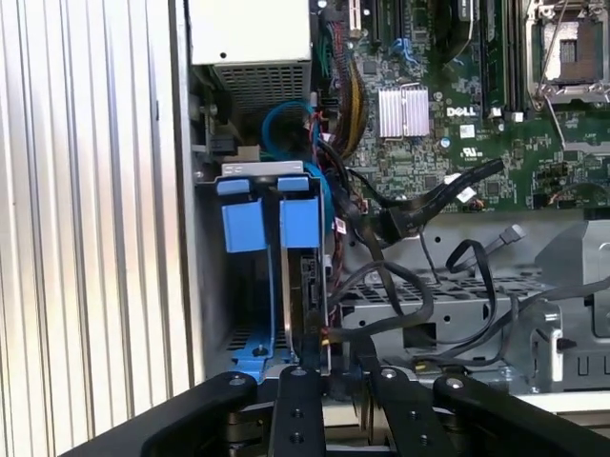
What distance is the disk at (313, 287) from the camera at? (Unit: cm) 21.2 centimetres.
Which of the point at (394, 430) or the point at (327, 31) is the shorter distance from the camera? The point at (394, 430).
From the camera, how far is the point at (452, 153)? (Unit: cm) 34.0 centimetres.
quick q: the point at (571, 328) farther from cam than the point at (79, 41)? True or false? False.
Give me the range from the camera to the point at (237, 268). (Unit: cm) 31.2 centimetres.
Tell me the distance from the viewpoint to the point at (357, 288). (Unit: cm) 32.2 centimetres.
